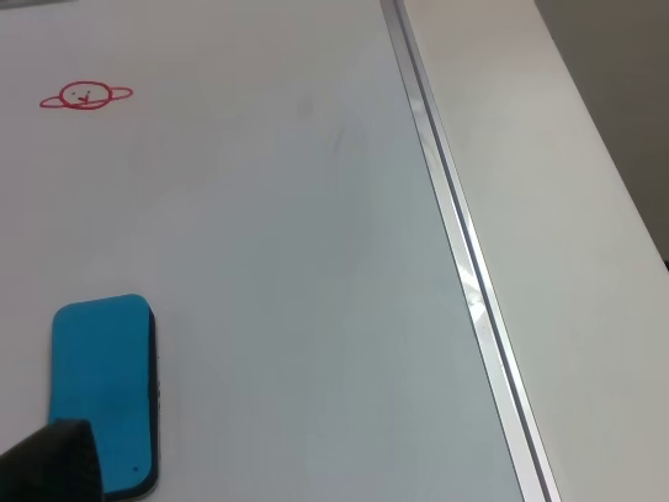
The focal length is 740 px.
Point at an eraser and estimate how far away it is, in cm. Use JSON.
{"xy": [106, 394], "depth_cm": 39.9}
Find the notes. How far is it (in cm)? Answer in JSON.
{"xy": [85, 95], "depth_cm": 58.1}
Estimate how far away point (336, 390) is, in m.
0.41
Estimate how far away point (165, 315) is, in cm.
44.6
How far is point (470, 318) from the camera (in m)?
0.44
